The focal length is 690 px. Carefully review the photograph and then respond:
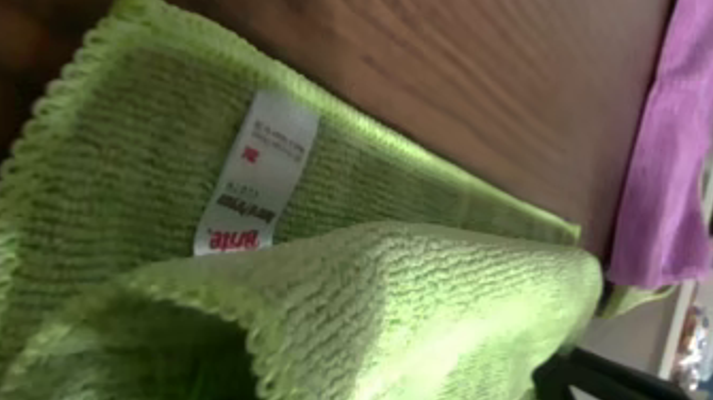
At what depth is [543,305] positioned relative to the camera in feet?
0.858

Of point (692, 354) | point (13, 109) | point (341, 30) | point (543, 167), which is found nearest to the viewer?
point (13, 109)

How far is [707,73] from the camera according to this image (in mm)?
494

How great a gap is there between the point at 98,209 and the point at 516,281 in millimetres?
147

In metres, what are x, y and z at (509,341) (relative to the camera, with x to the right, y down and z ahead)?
(0.058, 0.053, 0.254)

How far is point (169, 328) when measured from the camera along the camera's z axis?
0.360ft

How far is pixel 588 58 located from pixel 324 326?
25.3 centimetres

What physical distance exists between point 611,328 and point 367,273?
510 millimetres

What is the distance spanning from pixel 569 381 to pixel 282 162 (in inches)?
9.54

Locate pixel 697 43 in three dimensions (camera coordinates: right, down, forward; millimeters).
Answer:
(252, -116, 485)

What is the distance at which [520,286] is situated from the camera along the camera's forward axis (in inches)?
8.88

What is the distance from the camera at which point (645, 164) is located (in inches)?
18.32

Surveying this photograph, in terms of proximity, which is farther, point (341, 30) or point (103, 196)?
point (341, 30)

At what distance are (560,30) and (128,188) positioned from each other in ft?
0.700

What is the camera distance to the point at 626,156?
458 millimetres

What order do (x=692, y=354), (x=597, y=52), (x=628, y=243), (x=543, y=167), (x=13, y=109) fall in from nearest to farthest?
(x=13, y=109)
(x=543, y=167)
(x=597, y=52)
(x=628, y=243)
(x=692, y=354)

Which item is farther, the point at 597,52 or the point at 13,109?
the point at 597,52

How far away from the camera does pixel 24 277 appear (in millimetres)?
99

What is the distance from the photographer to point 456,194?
0.713ft

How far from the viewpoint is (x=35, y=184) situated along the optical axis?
96 mm

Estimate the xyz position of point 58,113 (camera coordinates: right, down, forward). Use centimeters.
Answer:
(-3.9, -1.1, 9.6)

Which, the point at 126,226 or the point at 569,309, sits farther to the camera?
the point at 569,309
